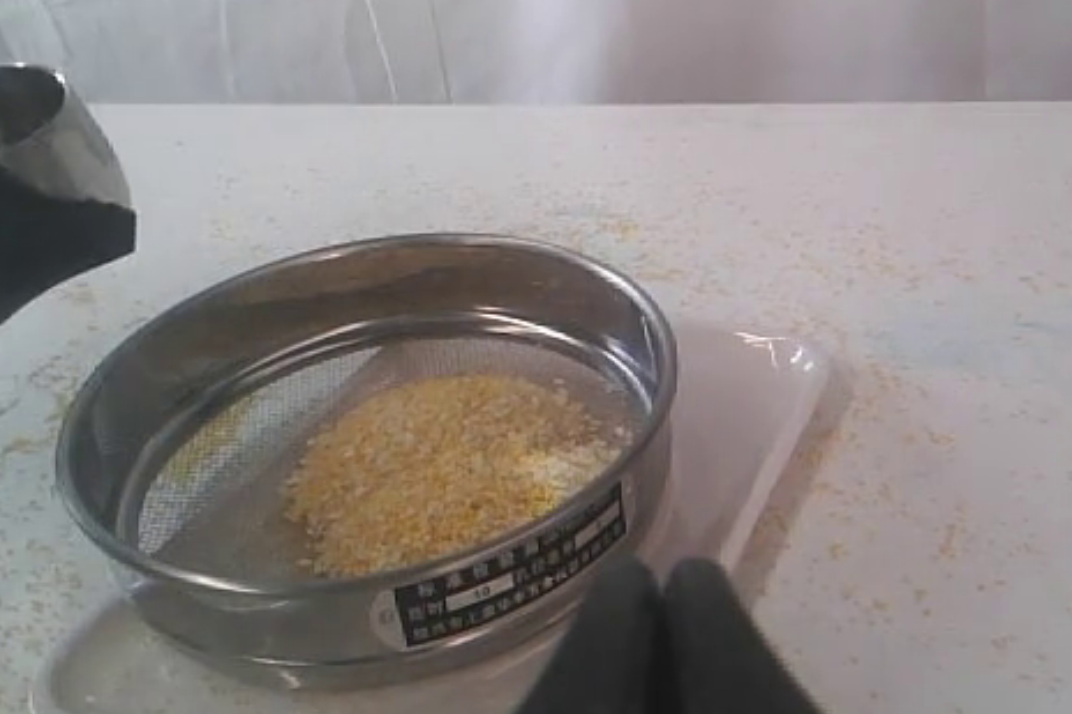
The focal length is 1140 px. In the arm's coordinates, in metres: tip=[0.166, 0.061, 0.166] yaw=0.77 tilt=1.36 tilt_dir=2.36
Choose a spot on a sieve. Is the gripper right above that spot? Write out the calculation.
Sieve: at (185, 433)
Going straight down, the gripper lands: below the picture
Offset right in the picture ~ -0.184 m
Offset up in the picture ~ 0.267 m
Picture right, in the arm's axes = (cos(yaw), sin(yaw)) = (cos(0.77), sin(0.77)) = (0.718, 0.696)
Picture up, in the arm's axes = (-sin(yaw), cos(yaw)) = (-0.696, 0.718)
Move = offset right * picture right + offset up * picture up = -0.184 * (0.718, 0.696) + 0.267 * (-0.696, 0.718) = (-0.318, 0.064) m
New position = tip + move = (0.166, 0.061) + (-0.318, 0.064) = (-0.152, 0.125) m
Length of the move = sqrt((-0.318)**2 + 0.064**2) = 0.324 m
Lined up (within 0.02 m)? 0.324 >= 0.02, so no
